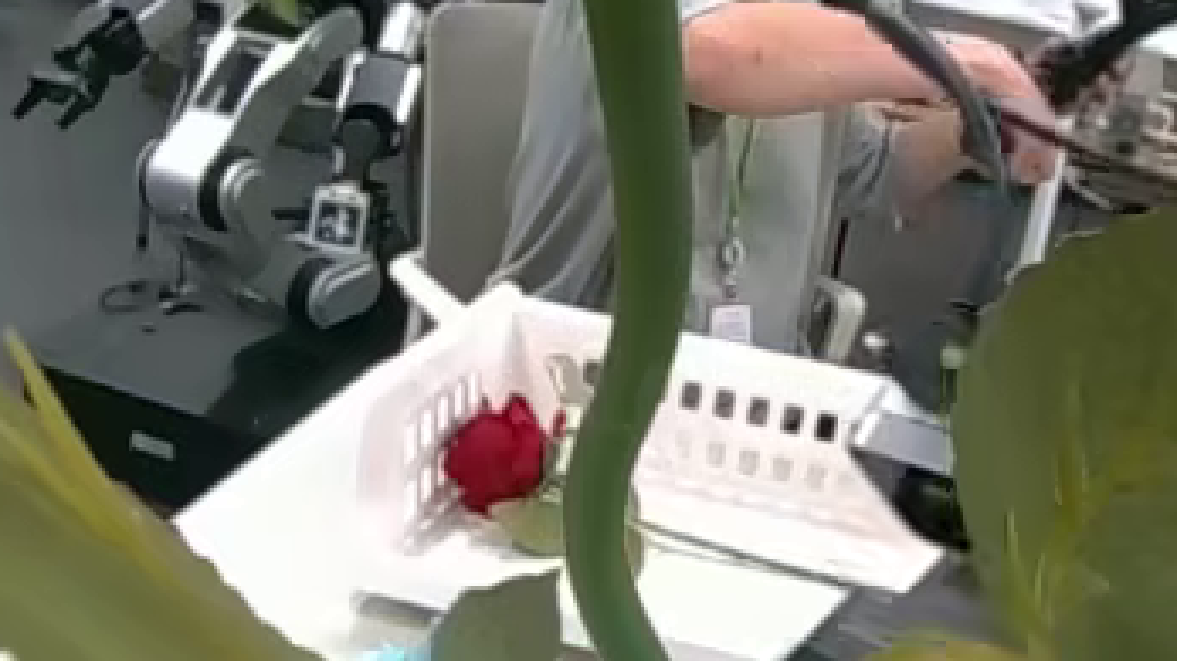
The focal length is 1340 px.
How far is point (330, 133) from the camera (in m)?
2.25
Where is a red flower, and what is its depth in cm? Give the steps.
Location: (510, 452)
Endpoints: (453, 479), (544, 434)
Apparent size = √((544 − 453)² + (479 − 434)²) = 102 px
Real size ≈ 6.5 cm
Distance = focal length × real size / apparent size = 1340 × 6.5 / 102 = 85.4 cm
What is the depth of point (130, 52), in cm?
217.4
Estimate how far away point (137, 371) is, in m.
2.29
